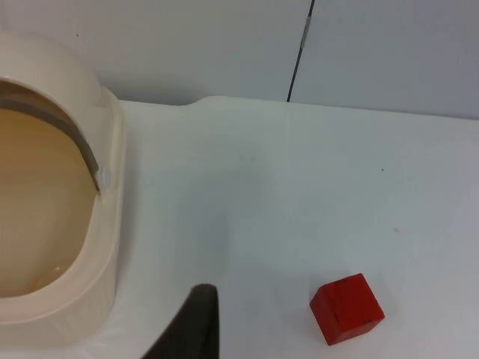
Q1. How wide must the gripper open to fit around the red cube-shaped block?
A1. around 6.9cm

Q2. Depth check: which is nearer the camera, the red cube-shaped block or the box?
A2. the box

